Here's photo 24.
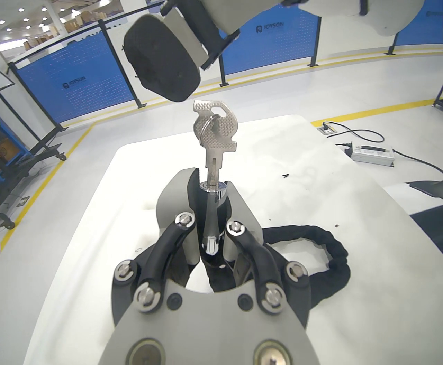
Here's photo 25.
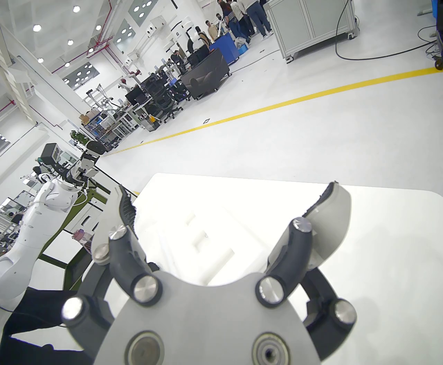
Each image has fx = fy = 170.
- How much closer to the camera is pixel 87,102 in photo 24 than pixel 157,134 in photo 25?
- 1.54 m
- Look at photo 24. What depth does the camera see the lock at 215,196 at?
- 0.10 m
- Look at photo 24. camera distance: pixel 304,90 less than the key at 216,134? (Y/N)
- N
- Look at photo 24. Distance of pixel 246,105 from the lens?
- 1.99 m
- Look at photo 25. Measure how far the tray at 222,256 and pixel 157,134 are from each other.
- 4.19 m
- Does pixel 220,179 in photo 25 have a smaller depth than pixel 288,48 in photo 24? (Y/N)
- Y
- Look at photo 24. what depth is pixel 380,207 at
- 0.26 m
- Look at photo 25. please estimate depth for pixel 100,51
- 5.96 m
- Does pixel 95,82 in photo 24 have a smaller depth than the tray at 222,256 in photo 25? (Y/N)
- N
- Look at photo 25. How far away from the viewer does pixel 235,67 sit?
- 4.10 m
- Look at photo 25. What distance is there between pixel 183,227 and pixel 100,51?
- 8.57 m
